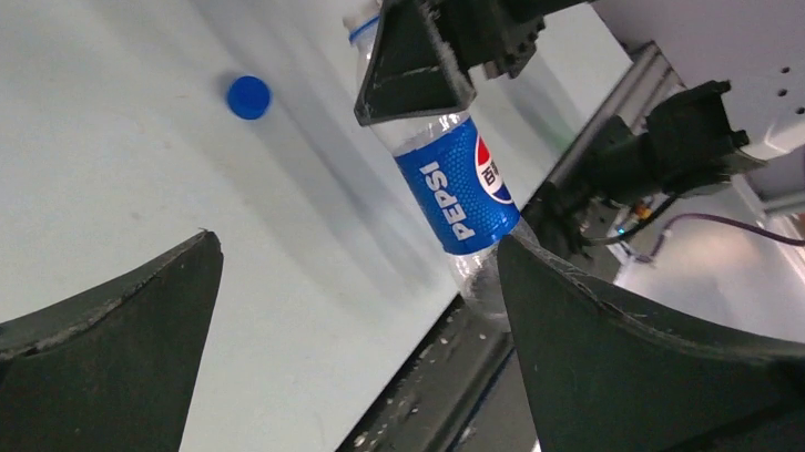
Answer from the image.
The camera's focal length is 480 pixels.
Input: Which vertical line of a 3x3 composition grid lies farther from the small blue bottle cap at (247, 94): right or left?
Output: right
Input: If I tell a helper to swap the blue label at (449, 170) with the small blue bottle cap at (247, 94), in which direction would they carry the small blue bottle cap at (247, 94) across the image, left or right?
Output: right
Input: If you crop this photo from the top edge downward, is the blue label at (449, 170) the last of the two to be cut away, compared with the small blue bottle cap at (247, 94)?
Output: yes
